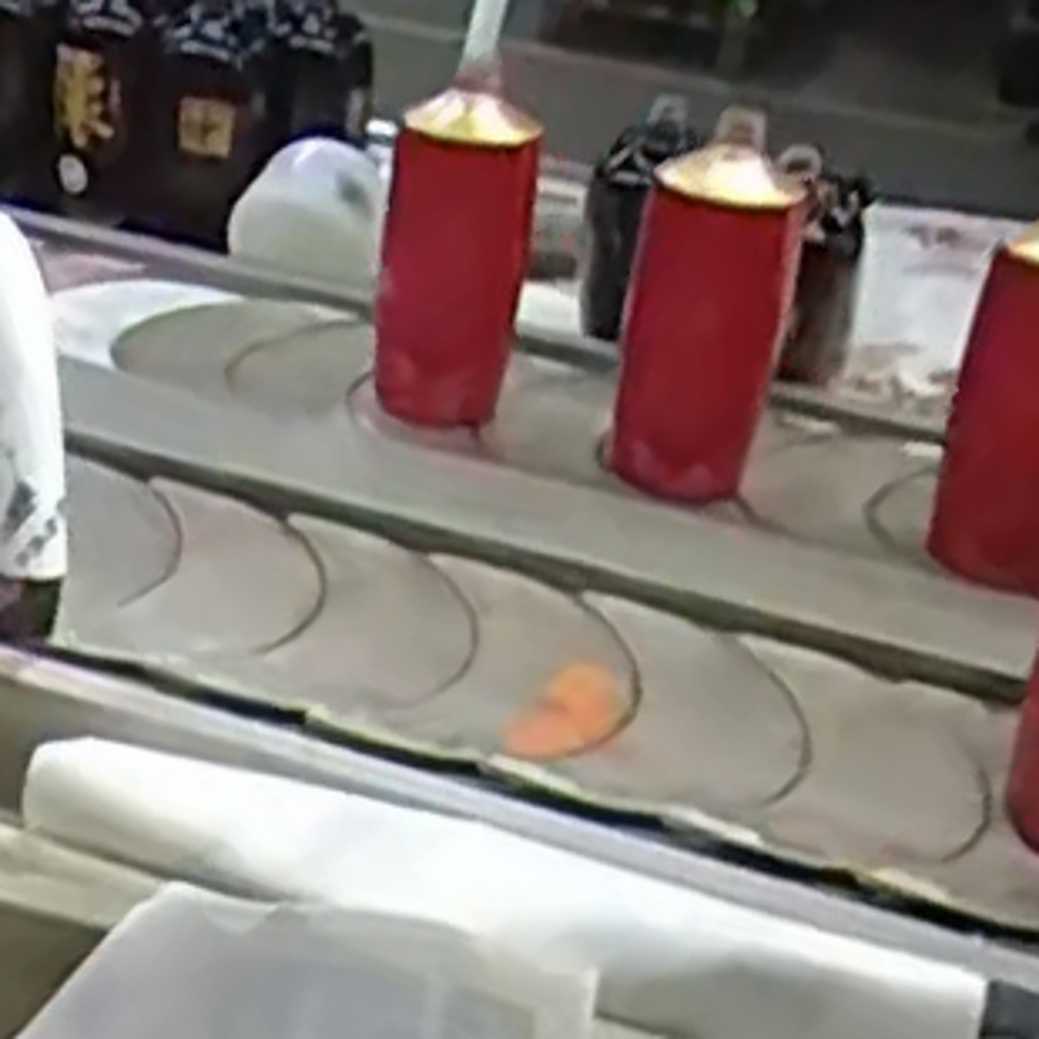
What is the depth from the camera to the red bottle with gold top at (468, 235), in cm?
107.6
